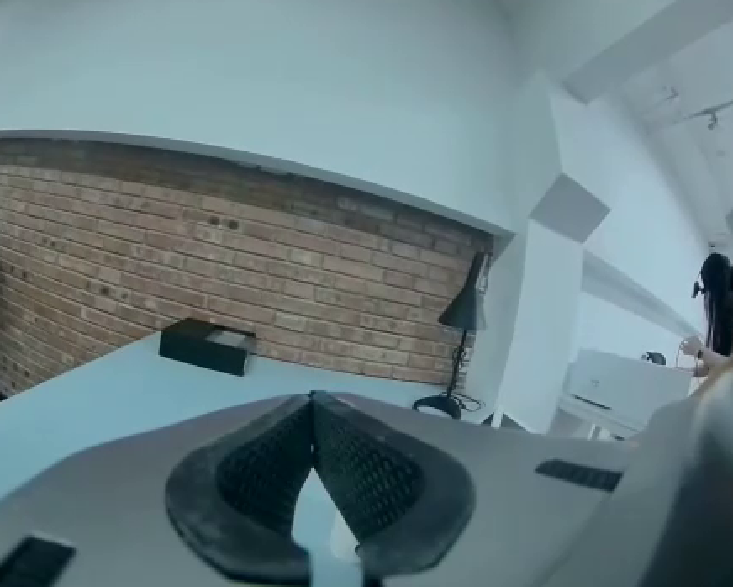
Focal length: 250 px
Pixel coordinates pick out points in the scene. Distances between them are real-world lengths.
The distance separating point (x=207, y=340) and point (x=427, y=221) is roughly 89.1 centimetres.
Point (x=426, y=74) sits 82.8 centimetres from the camera.
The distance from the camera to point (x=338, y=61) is 72.2 centimetres.
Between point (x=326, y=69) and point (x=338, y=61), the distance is 6.7 centimetres.
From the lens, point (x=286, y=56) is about 66.3 centimetres away.
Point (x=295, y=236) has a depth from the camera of 85.3 centimetres.
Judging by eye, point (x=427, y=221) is 100.5 centimetres from the camera.
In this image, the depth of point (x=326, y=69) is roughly 71.2 centimetres.
